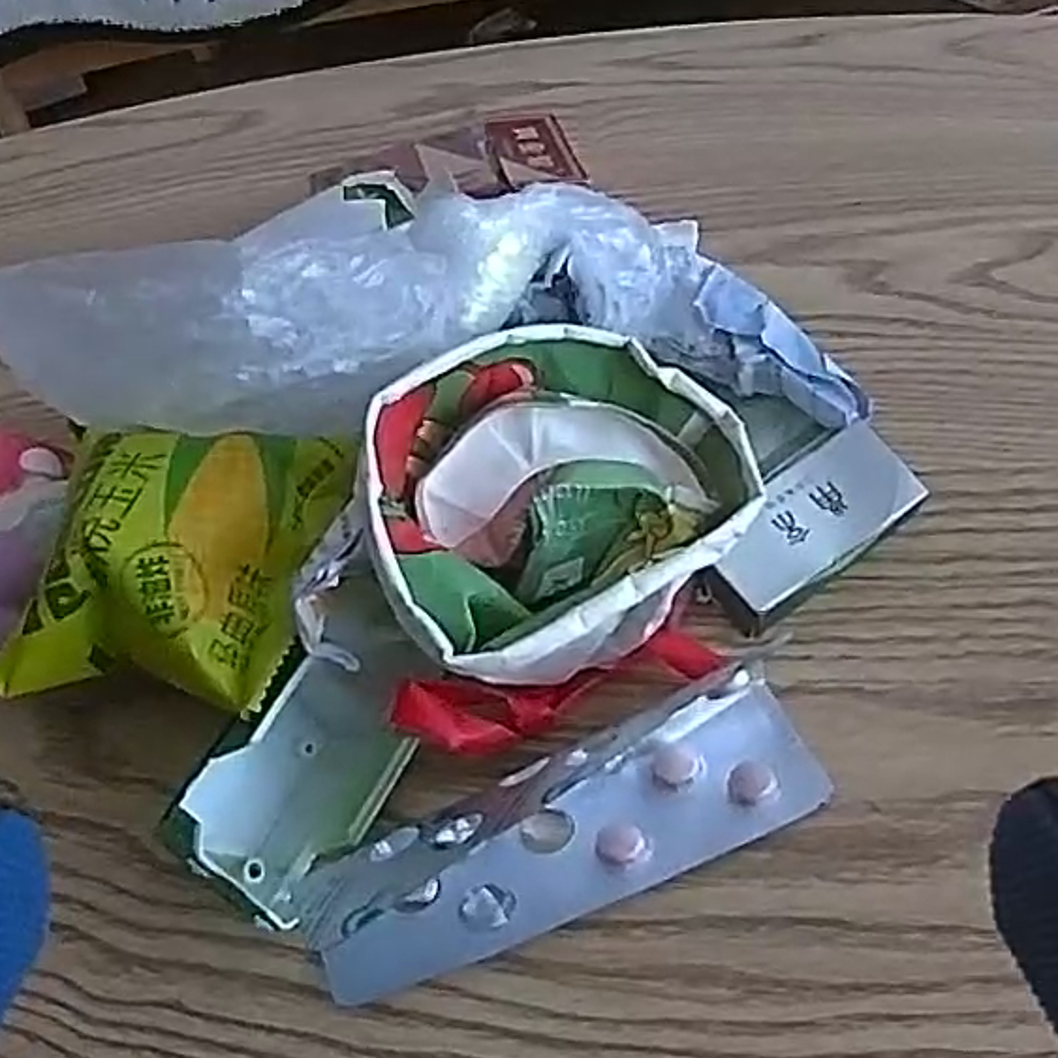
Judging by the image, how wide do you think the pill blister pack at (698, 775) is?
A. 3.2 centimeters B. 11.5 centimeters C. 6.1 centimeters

A

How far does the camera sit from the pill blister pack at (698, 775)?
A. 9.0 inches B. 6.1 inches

A

